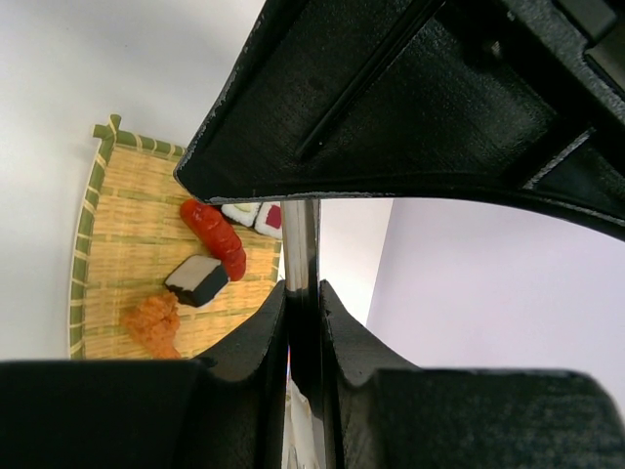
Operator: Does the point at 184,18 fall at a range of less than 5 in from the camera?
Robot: no
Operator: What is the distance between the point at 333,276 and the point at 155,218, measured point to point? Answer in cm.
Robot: 28.5
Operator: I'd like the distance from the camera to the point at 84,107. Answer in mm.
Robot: 263
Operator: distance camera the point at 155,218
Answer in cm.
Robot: 30.9
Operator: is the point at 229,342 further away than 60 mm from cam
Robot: yes
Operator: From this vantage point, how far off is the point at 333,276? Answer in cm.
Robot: 53.7
